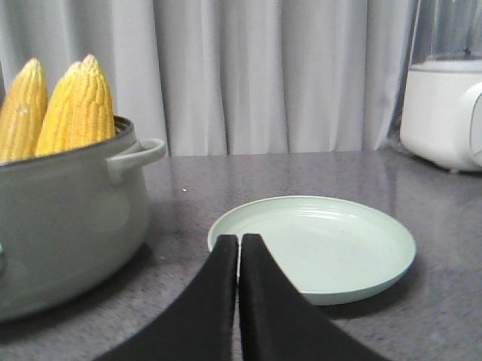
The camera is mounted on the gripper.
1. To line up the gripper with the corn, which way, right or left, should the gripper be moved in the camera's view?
left
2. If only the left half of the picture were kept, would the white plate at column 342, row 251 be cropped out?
yes
